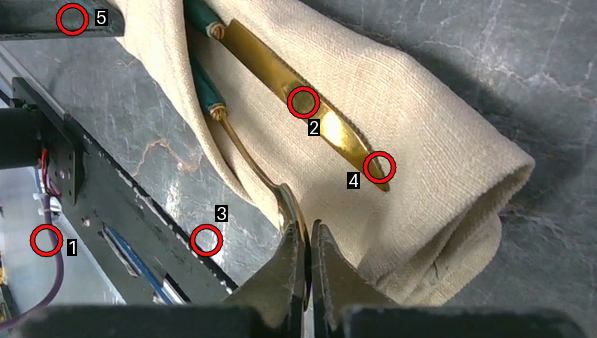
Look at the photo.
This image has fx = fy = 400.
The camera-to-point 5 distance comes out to 9.9in.
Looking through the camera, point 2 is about 6.2in away.
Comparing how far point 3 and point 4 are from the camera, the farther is point 3.
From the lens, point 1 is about 20.7in away.
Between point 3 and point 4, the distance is 6.1in.
